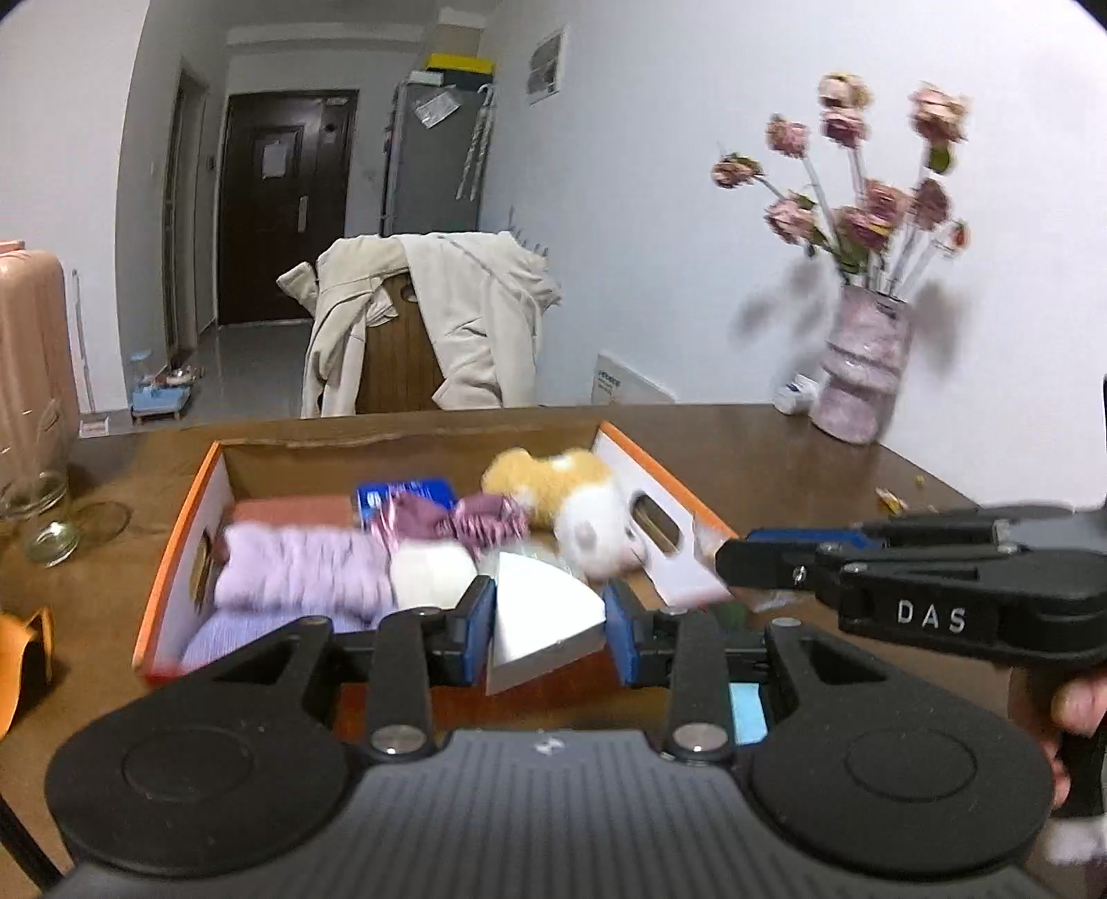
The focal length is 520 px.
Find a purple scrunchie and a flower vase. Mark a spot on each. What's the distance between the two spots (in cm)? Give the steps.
Purple scrunchie: at (482, 523), depth ≈ 33.8 cm
Flower vase: at (870, 341), depth ≈ 63.5 cm
Difference across the image ≈ 55.3 cm
Depth difference = 63.5 - 33.8 = 29.7 cm
Distance = √(difference across the image² + depth difference²) = √(55.3² + 29.7²) = 62.8 cm
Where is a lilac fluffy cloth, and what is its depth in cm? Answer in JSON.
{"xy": [302, 572], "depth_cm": 25.0}
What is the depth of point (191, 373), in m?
2.523
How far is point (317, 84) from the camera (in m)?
3.102
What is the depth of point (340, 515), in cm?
33.6
